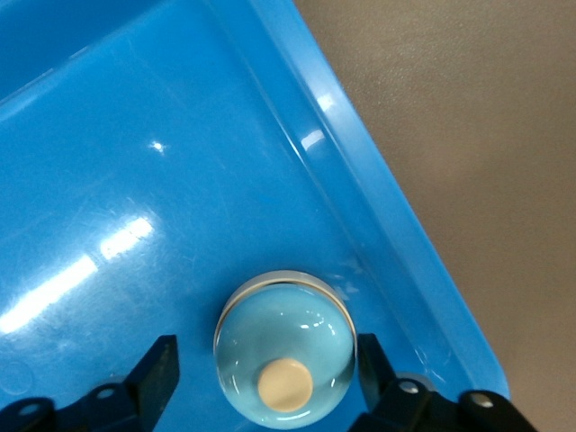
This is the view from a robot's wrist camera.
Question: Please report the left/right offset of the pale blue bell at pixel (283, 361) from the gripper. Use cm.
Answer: right by 0.8 centimetres

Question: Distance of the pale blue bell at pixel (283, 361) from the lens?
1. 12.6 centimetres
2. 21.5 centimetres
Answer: 1

